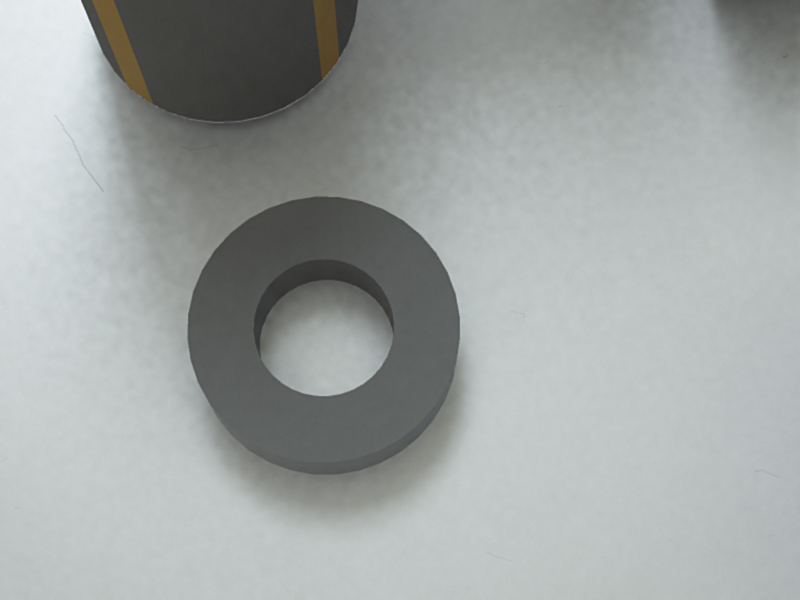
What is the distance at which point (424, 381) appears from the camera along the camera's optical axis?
1.332 ft

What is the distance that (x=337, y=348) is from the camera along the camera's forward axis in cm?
42.7

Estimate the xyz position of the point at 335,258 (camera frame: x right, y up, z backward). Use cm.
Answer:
(-1.5, 1.0, -41.3)

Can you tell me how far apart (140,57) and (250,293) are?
5.9cm

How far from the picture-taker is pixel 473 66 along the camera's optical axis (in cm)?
44.5

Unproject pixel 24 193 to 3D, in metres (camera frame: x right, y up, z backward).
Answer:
(-0.091, 0.026, -0.437)

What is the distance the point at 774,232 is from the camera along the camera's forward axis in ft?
1.425

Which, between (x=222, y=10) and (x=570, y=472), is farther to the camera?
(x=570, y=472)

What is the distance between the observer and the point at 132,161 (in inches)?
17.27

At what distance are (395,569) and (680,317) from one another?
0.297ft

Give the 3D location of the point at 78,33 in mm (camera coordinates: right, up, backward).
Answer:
(-80, 66, -447)

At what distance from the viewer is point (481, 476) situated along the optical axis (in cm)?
42.0

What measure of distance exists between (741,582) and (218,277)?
0.139m

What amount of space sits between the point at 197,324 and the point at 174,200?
0.041 metres

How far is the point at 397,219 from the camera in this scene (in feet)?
1.362

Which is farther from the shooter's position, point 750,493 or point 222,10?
point 750,493

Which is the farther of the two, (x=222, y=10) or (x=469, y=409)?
(x=469, y=409)

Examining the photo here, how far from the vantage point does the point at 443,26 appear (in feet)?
1.467

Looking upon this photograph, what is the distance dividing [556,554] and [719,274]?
3.08 inches

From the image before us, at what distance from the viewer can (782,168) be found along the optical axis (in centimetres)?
43.8

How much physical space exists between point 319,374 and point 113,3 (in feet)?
0.335
